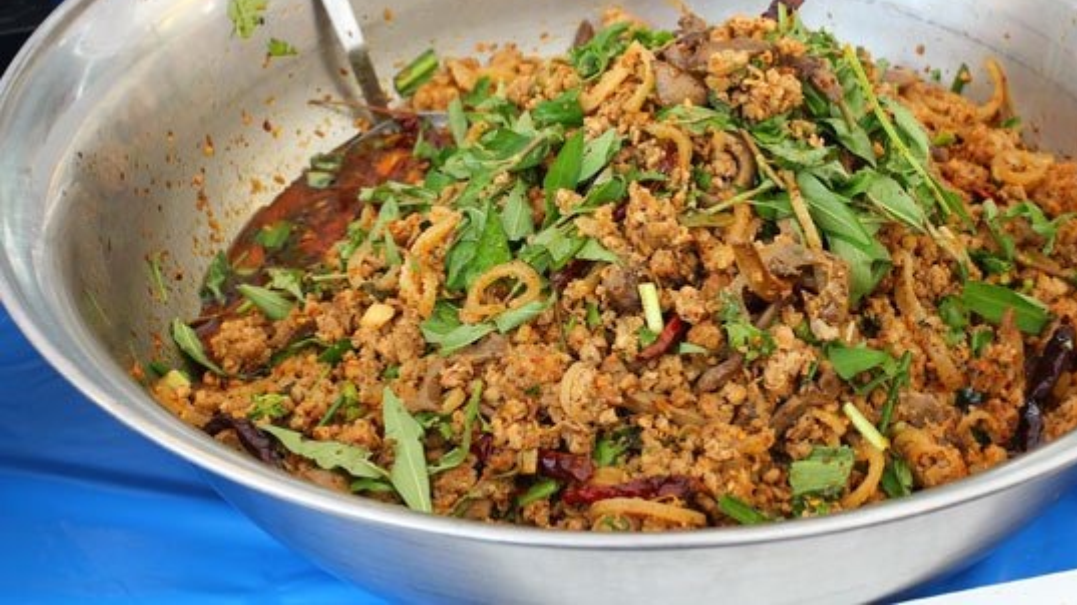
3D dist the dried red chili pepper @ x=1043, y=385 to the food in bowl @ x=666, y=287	15.5 cm
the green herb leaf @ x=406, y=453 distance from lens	77.8 cm
